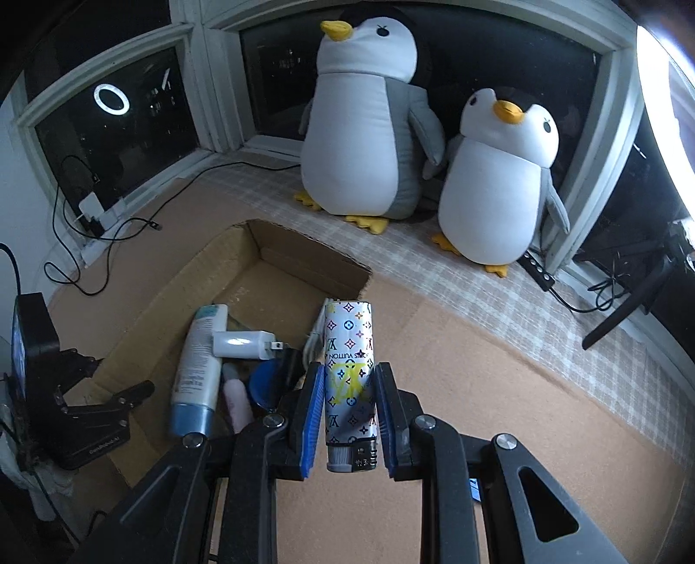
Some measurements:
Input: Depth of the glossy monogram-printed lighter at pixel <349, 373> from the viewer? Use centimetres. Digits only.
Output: 10.9
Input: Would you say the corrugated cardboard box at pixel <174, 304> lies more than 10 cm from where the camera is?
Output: Yes.
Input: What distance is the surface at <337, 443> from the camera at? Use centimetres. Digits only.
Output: 9.9
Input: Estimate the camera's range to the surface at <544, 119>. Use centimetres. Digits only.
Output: 15.3
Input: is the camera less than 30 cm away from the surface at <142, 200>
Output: No.
